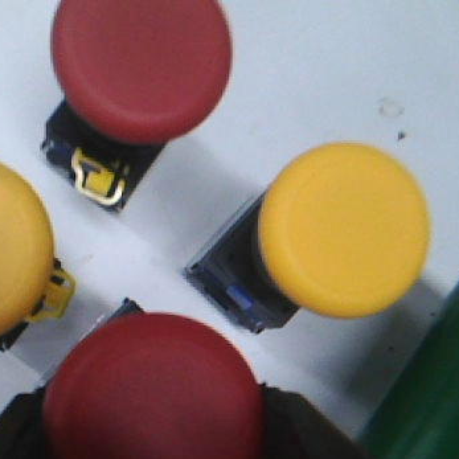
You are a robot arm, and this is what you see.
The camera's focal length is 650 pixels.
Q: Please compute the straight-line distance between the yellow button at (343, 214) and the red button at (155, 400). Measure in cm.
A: 5.9 cm
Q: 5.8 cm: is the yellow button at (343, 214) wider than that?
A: No
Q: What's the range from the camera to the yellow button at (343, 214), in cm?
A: 14.0 cm
